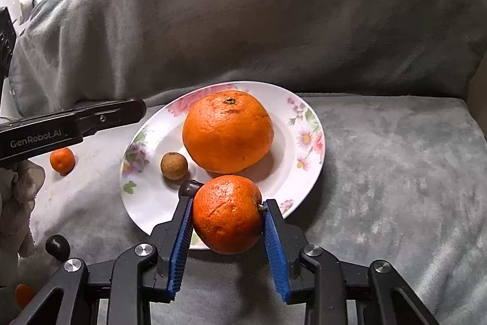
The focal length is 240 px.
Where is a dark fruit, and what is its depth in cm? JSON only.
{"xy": [189, 187], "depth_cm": 18.3}
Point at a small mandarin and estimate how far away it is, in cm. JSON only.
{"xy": [61, 160], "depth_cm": 26.0}
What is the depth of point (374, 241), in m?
0.133
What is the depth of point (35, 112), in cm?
40.2
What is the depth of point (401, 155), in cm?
16.9
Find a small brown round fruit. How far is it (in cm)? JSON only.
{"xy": [174, 165], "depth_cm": 20.0}
